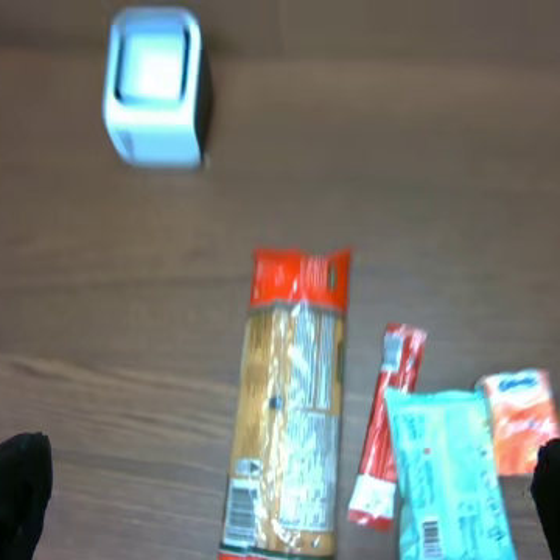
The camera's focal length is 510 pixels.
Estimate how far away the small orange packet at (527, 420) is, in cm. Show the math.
Actual span ≈ 4.9 cm
Endpoints: (491, 428), (557, 415)
Span in pixels = √((557 - 491)² + (428 - 415)²) = 67 px
Depth = focal length × actual span / span in pixels = 510 × 4.9 / 67 = 37.3 cm
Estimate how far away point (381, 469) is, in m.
0.382
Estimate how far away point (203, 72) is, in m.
0.496
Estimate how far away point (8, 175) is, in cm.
54.0
